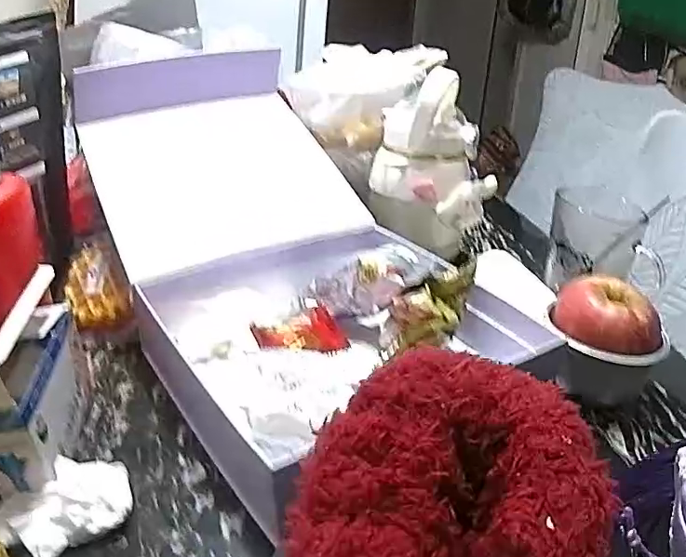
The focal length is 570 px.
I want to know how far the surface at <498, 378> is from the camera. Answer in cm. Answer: around 11.0 centimetres
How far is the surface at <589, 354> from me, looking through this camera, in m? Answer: around 0.348 metres
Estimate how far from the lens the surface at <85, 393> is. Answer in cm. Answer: around 36.4 centimetres
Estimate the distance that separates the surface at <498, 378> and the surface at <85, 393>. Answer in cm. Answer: around 33.4 centimetres
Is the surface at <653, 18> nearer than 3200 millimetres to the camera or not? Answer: yes
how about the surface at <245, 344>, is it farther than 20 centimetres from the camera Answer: yes
